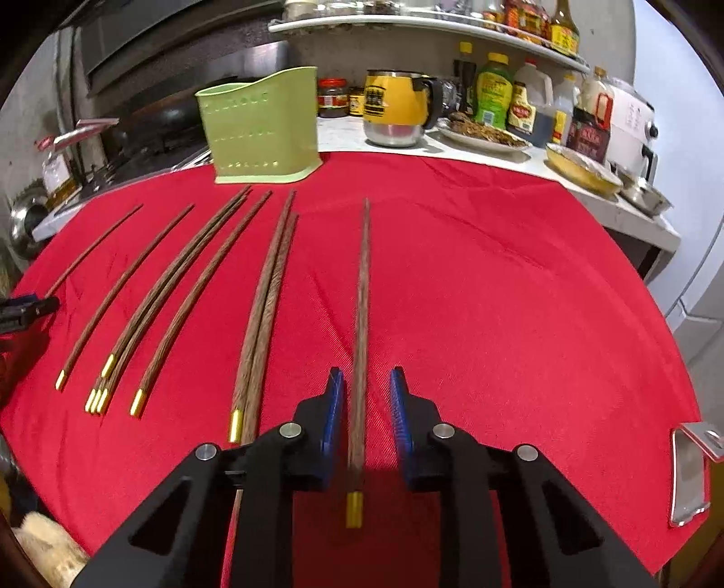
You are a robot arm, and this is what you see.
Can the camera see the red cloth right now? yes
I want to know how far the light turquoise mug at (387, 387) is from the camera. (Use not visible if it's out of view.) not visible
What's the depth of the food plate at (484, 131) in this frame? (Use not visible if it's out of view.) 42.3 cm
